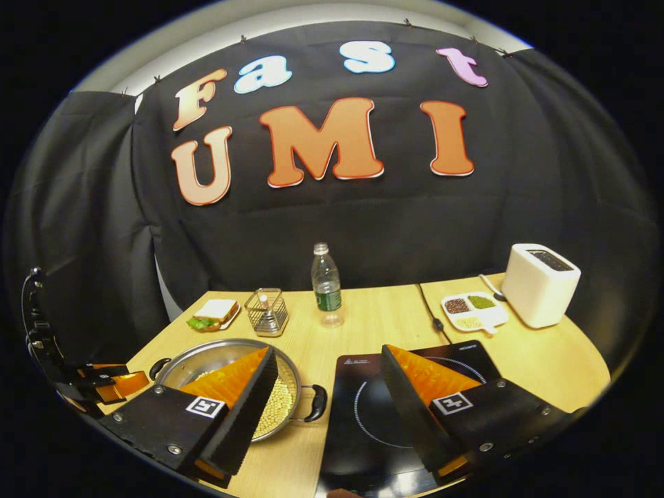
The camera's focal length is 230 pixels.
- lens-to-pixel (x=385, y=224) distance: 25.6 inches
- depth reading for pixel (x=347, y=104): 21.7 inches
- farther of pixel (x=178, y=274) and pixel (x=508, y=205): Pixel (x=178, y=274)
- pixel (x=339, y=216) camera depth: 26.0 inches
